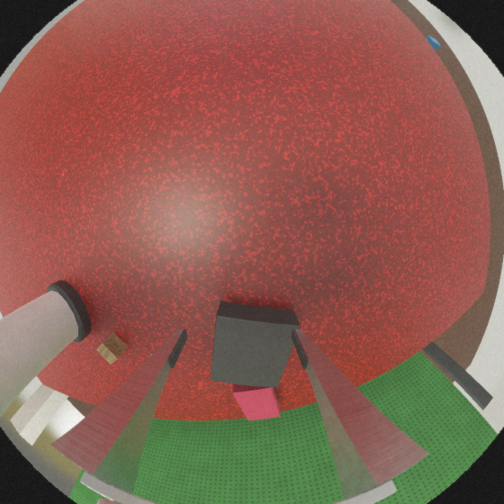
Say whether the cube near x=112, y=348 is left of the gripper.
Yes
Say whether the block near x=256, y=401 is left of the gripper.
No
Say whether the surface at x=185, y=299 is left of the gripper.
Yes
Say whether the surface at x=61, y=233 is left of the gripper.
Yes
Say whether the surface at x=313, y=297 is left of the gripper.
No
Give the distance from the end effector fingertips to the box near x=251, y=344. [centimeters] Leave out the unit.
3.7
